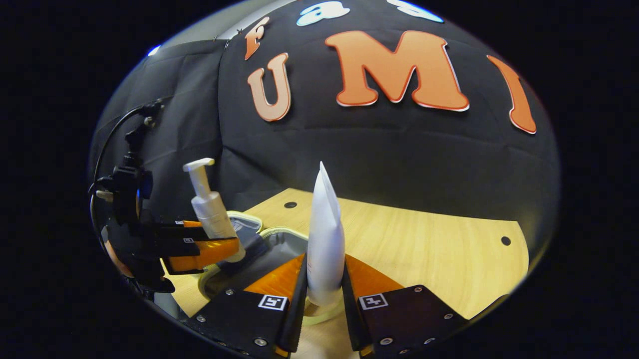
For the spot at (292, 299) versus the spot at (453, 210), the deeper object is the spot at (453, 210).
In this image, the depth of the spot at (278, 172) is roughly 0.736 meters.
When the spot at (423, 114) and the spot at (422, 173) are compared by distance to the camera, the closer is the spot at (423, 114).
From the viewpoint of this photo, the spot at (359, 94) is 0.375 meters away.
